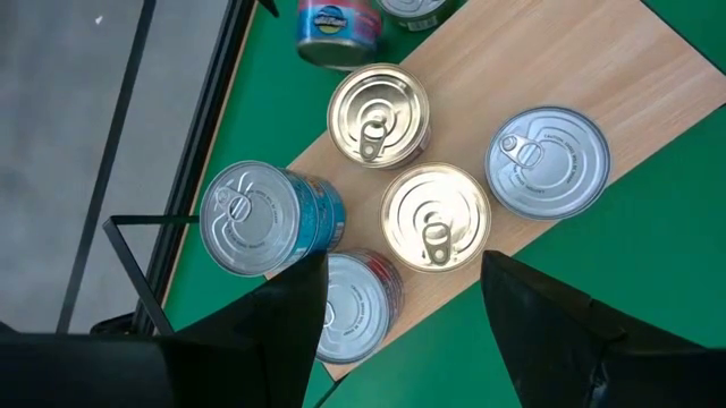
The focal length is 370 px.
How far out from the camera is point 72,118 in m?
1.617

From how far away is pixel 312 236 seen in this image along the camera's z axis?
27.8cm

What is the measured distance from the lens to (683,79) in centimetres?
27.4

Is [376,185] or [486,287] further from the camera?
[376,185]

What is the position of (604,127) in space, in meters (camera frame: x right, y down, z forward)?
(0.188, -0.063, 0.288)

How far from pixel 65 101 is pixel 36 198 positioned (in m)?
0.476

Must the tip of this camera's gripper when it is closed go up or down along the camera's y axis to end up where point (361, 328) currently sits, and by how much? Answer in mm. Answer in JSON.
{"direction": "down", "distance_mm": 72}

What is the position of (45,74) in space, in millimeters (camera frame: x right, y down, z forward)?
(-1470, -611, 1668)

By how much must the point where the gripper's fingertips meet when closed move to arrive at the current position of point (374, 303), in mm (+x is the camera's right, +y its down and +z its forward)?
(-4, 53, 166)

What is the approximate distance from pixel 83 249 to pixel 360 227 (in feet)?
5.899

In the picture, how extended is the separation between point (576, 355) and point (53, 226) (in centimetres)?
217.4

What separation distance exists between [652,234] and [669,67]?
13.6 centimetres

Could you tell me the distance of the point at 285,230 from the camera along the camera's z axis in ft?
0.851

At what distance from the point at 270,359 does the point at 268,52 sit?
1.403ft

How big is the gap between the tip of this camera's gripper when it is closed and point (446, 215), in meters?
0.180

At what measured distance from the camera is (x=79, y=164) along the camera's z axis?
1.607m

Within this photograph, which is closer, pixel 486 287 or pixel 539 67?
pixel 486 287

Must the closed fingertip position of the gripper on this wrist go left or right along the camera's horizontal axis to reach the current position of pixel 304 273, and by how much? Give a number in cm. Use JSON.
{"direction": "left", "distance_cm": 2.5}

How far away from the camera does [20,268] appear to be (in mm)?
1737

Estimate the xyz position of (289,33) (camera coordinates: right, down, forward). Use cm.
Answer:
(-8.8, -19.9, 41.9)

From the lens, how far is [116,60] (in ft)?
5.065

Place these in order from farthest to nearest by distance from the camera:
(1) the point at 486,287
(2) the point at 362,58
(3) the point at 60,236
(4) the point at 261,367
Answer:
(3) the point at 60,236
(2) the point at 362,58
(1) the point at 486,287
(4) the point at 261,367

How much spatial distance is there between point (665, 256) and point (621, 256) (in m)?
0.033

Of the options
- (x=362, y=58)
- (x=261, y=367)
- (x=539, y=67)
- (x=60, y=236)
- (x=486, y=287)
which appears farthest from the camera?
(x=60, y=236)

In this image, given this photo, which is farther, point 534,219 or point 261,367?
point 534,219

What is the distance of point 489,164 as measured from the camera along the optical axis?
0.284m

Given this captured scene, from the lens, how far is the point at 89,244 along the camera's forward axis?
63.24 inches
